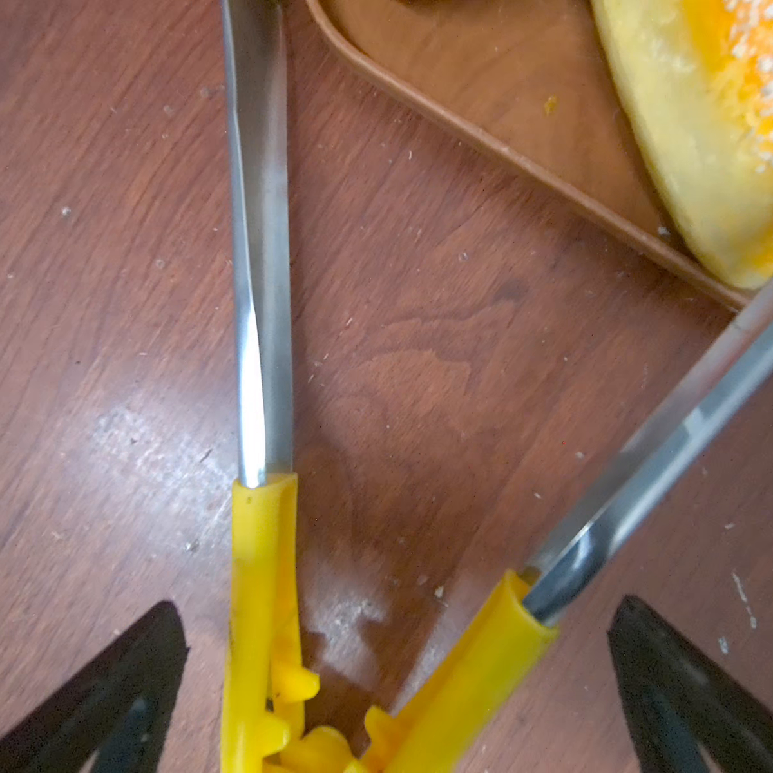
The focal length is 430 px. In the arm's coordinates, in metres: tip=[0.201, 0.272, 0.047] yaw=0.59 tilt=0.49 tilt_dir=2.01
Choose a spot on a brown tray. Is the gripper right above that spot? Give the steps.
Brown tray: at (475, 60)
Spot straight below the gripper: (394, 557)
Offset right in the image: about 0.024 m
Offset up in the image: about 0.146 m
Image right, in the arm's axes = (cos(yaw), sin(yaw)) = (cos(0.59), sin(0.59)) = (0.831, 0.556)
Image up, in the arm's axes = (-sin(yaw), cos(yaw)) = (-0.556, 0.831)
Move = offset right * image right + offset up * image up = 0.024 * (0.831, 0.556) + 0.146 * (-0.556, 0.831) = (-0.061, 0.135) m
Goal = tip + move = (0.201, 0.272) + (-0.061, 0.135) = (0.140, 0.407) m
Distance to move = sqrt((-0.061)^2 + 0.135^2) = 0.148 m
Lined up (within 0.02 m)? 0.148 >= 0.02, so no
